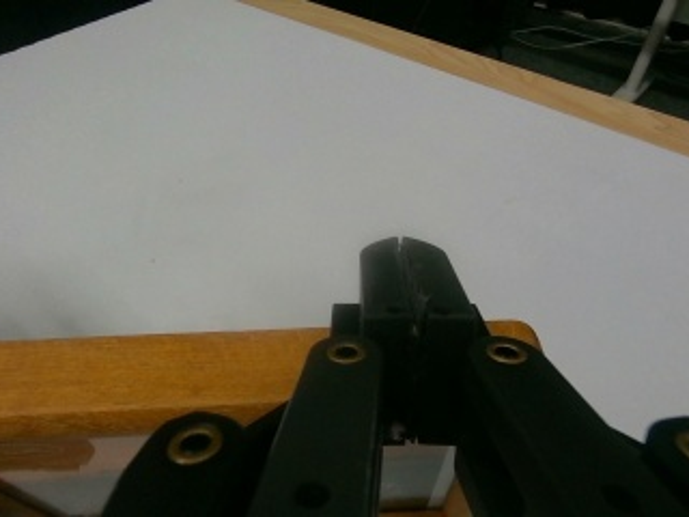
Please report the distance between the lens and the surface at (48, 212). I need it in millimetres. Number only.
324
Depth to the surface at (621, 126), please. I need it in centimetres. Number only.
40.0
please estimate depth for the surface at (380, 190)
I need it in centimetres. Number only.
32.6
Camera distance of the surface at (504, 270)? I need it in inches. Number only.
10.9
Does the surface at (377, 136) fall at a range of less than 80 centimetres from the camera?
Yes
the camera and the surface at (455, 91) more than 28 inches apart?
No
